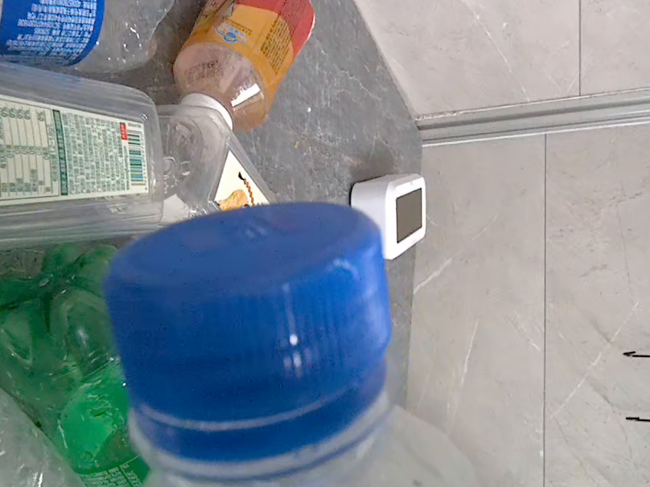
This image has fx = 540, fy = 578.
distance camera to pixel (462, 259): 32.8 inches
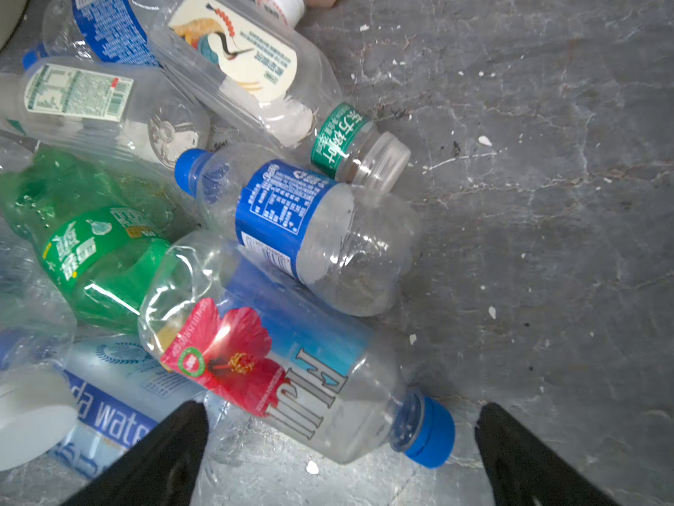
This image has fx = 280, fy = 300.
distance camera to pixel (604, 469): 6.0 inches
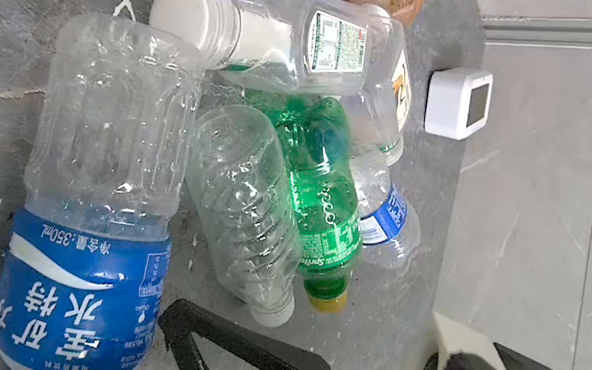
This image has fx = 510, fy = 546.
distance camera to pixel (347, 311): 22.2 inches
